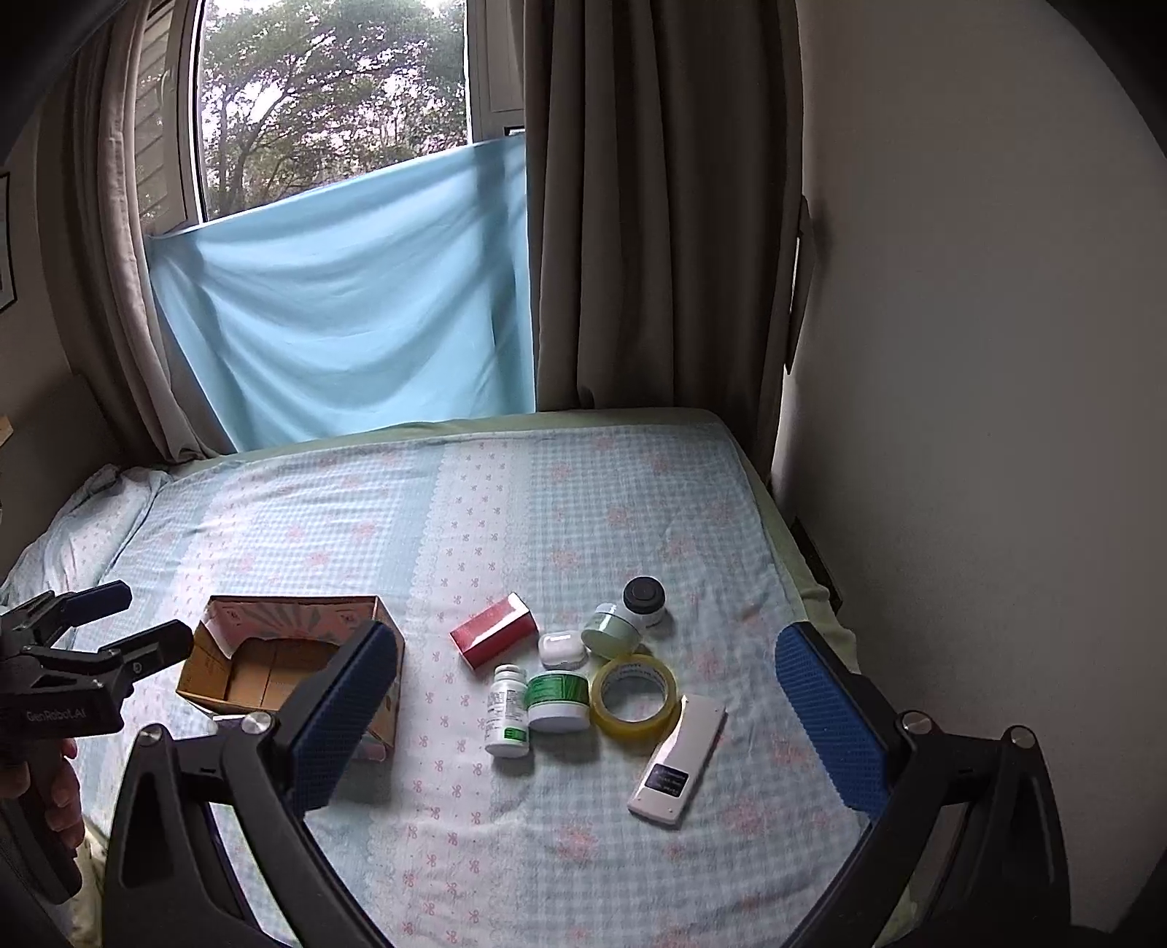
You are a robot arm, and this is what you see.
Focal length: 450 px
[request] Which is the closer of the two, the blue cloth located at (343, 307) or the white remote located at (679, 759)?
[reply] the white remote
[request] Which is the closer of the two, the green-labelled jar located at (559, 701) or the red carton located at (494, 629)?
[reply] the green-labelled jar
[request] Which is the closer of the two, the white pill bottle located at (509, 709) or the open cardboard box located at (292, 657)?
[reply] the white pill bottle
[request] Estimate the distance from the camera to the yellow tape roll located at (635, 697).
[reply] about 0.509m
